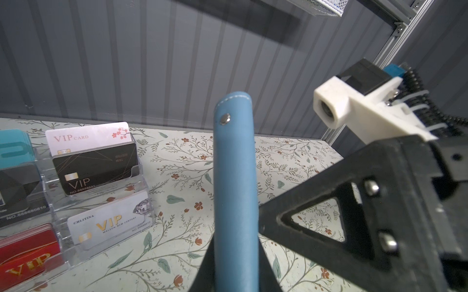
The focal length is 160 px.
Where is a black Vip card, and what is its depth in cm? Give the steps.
Position in the image: (88, 169)
Endpoints: (93, 150), (100, 185)
Size in the image = √((100 - 93)² + (185 - 150)²) = 36 px
Physical size ≈ 4.9 cm
Depth = focal length · physical size / size in the image = 160 · 4.9 / 36 = 21.8 cm
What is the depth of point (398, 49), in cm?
55.9
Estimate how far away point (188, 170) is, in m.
0.367
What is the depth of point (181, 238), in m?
0.257
